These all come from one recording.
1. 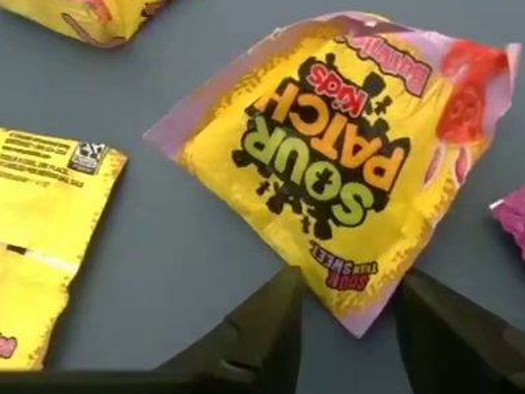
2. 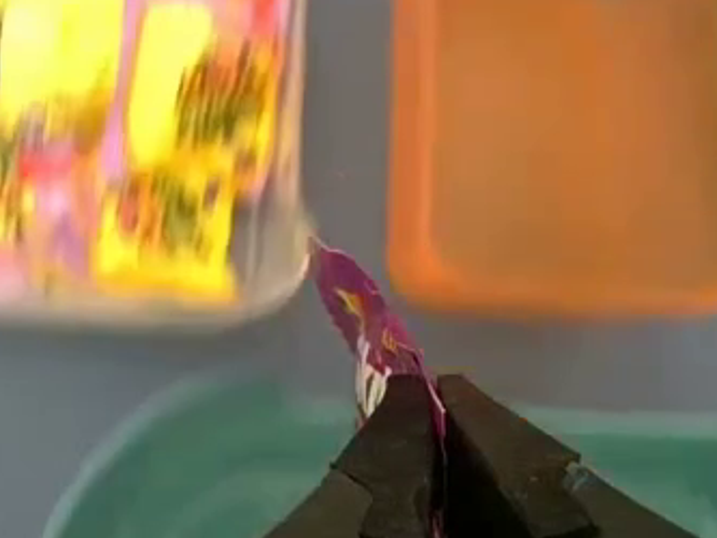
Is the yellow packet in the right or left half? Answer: left
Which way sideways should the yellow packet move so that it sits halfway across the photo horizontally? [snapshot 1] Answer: left
